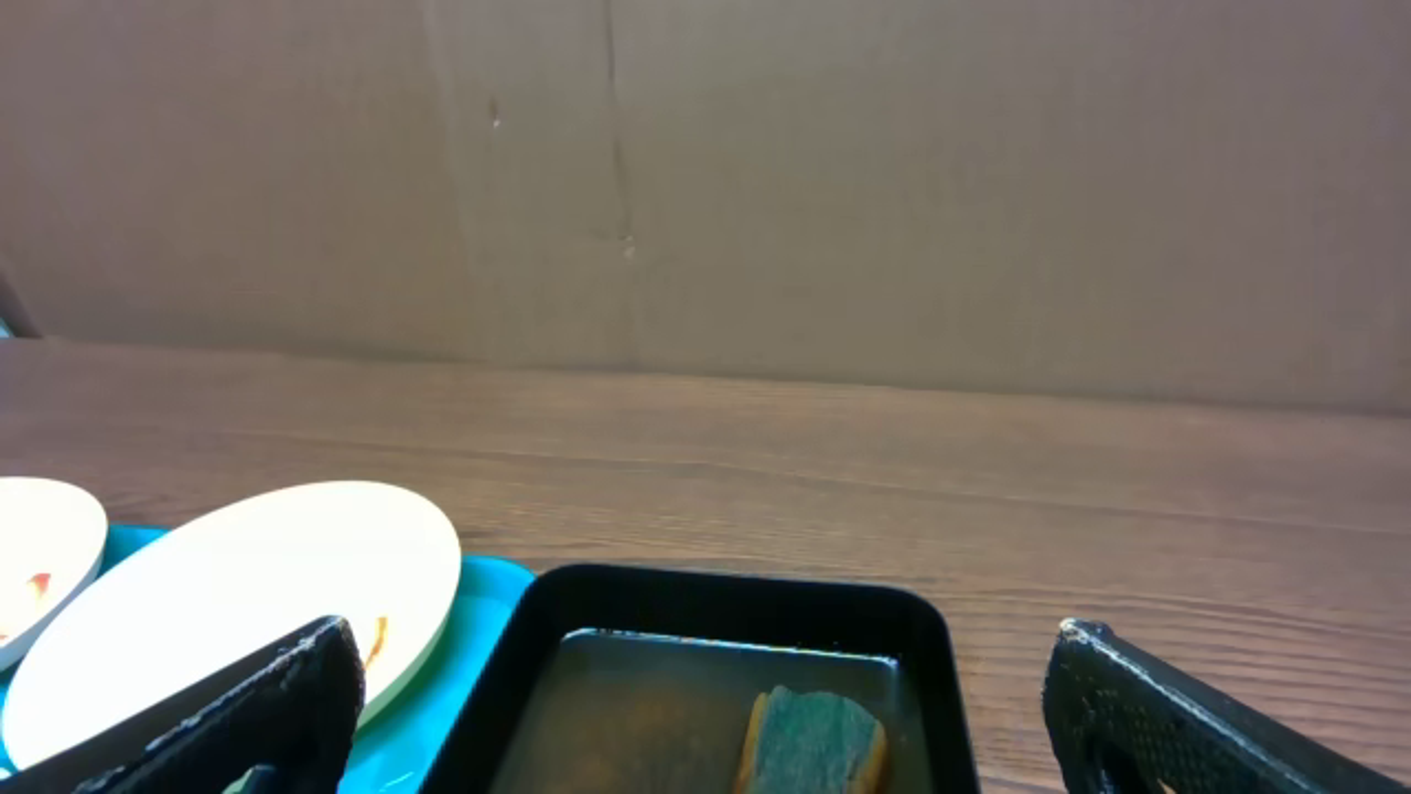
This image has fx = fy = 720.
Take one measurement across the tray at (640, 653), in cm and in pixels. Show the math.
Real size ≈ 18.6 cm
Edge pixels: (479, 679), (957, 679)
Size in the image = 957 - 479 = 478 px
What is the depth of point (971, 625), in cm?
35.7
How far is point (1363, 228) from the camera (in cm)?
50.0
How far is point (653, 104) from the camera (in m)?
0.552
